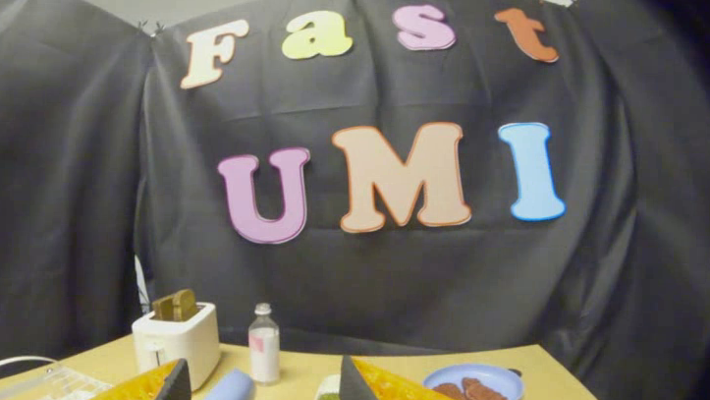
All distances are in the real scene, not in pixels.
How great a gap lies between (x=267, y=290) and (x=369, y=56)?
0.915 meters

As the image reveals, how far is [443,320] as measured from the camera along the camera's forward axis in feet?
2.747

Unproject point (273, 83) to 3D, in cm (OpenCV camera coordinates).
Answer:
(-24.5, -45.1, 98.0)

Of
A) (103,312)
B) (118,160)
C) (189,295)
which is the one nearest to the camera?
(189,295)

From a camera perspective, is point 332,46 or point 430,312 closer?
point 430,312

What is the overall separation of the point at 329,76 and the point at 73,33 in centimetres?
93.6

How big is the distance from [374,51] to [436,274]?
0.799 m

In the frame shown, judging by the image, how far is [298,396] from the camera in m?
0.494

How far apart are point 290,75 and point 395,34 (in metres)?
0.394

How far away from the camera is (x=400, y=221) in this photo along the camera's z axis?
895 mm

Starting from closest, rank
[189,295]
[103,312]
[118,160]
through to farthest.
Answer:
1. [189,295]
2. [103,312]
3. [118,160]

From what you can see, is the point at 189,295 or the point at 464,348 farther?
the point at 464,348

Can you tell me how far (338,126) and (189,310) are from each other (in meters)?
0.703

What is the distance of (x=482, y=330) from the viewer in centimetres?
79.5

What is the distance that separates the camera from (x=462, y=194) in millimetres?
875

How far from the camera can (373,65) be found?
0.941 m

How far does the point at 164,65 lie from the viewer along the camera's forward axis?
1019 millimetres

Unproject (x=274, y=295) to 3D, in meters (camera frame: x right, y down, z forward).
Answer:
(-0.242, 0.338, 0.930)

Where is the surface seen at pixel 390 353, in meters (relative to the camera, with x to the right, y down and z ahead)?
(0.131, 0.514, 0.862)

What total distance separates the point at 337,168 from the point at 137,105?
2.795ft

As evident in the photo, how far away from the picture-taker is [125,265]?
86.7 centimetres

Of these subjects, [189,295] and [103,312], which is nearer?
[189,295]

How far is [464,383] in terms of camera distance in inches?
20.21
